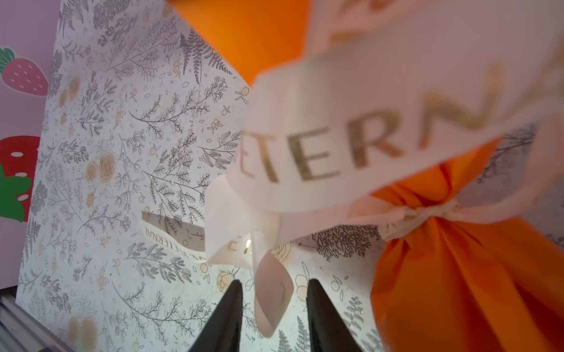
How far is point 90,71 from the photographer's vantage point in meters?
0.323

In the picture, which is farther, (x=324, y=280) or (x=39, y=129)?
(x=39, y=129)

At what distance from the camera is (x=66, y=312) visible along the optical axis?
285 millimetres

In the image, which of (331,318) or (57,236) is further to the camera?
(57,236)

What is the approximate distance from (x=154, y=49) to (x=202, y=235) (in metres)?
0.228

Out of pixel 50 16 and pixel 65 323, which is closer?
pixel 65 323

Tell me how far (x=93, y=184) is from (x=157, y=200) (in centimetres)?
14.2

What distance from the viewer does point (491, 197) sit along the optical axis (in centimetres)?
11.7

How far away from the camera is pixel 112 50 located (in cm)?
30.0

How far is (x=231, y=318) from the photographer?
7.2cm

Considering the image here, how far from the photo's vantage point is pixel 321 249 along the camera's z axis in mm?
151

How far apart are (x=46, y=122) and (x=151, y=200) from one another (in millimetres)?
351

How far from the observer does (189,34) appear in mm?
232

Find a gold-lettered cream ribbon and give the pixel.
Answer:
(351,148)

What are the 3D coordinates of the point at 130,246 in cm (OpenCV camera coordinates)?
(-17.9, 7.8, 24.0)

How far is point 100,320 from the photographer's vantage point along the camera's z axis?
25.1 centimetres

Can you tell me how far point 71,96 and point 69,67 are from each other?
0.061 metres

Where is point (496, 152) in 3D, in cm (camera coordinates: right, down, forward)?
(11.8, -1.2, 11.8)
